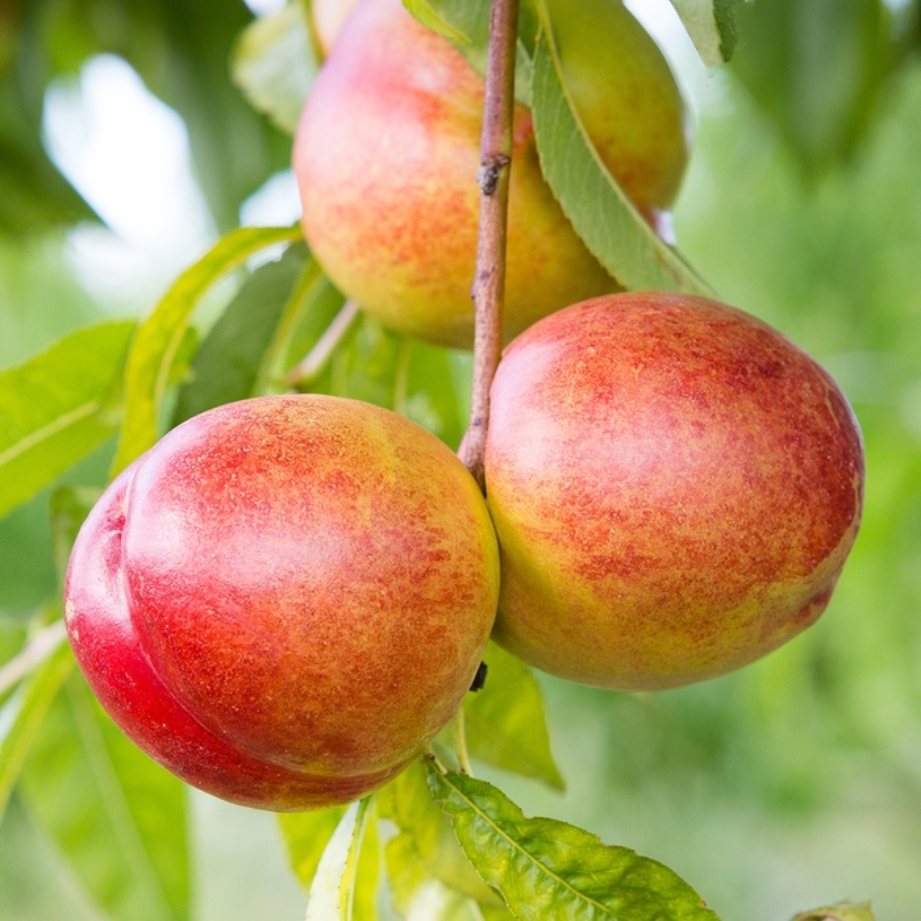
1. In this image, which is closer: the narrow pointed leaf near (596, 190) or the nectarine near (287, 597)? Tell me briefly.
The nectarine is closer to the camera.
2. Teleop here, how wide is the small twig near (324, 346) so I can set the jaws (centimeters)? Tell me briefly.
Roughly 0.4 cm.
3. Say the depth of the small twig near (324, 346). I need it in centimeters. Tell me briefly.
Depth: 34.1 cm.
